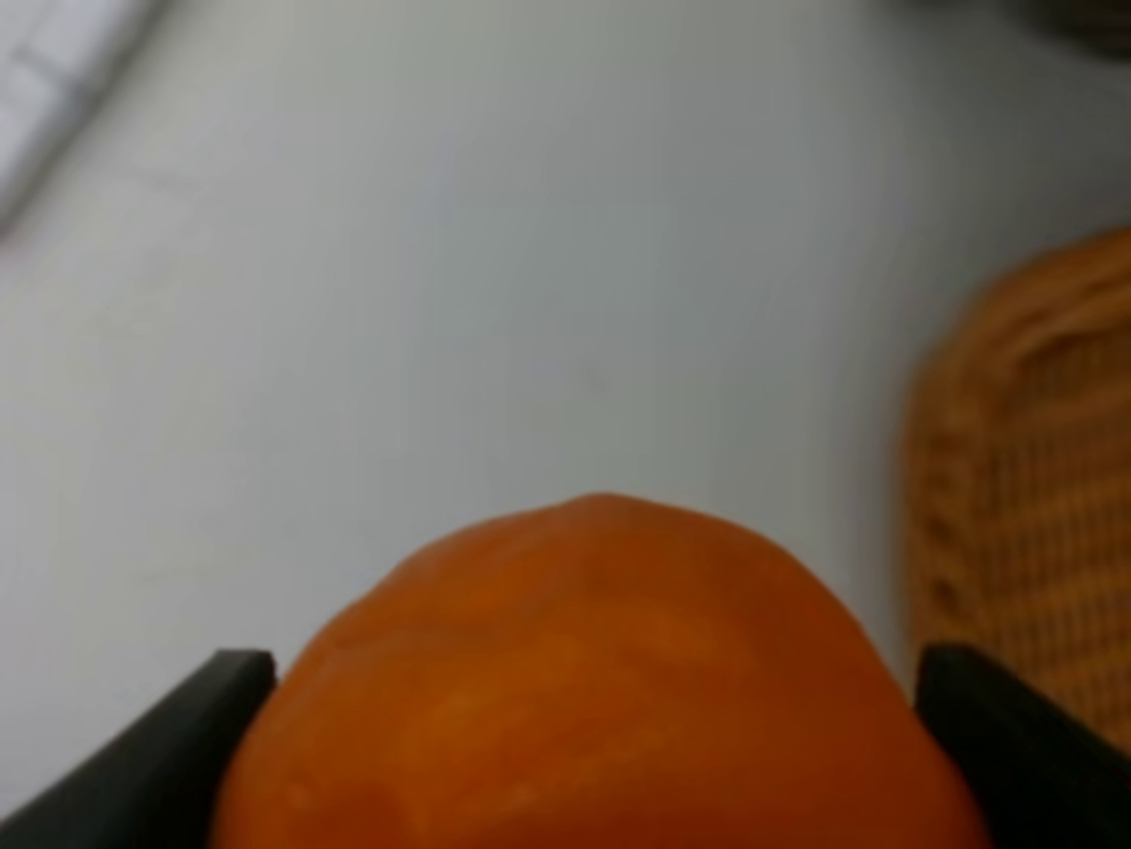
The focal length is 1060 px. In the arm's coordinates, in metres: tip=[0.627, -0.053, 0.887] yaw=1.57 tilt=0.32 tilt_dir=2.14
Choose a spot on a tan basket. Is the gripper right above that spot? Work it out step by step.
Tan basket: pixel (1018, 428)
Where the gripper would land: (417, 431)
Gap right in the image ≈ 0.141 m
Gap up in the image ≈ -0.001 m
Image right, in the arm's axes = (cos(yaw), sin(yaw)) = (cos(1.57), sin(1.57)) = (0.001, 1.000)
Image up, in the arm's axes = (-sin(yaw), cos(yaw)) = (-1.000, 0.001)
Move = gap right × image right + gap up × image up = 0.141 × (0.001, 1.000) + (-0.001) × (-1.000, 0.001) = (0.001, 0.141) m
New position = tip + move = (0.627, -0.053) + (0.001, 0.141) = (0.628, 0.088) m
Distance to move = √(0.001² + 0.141²) = 0.141 m
Lined up (within 0.02 m)? 0.141 ≥ 0.02, so no
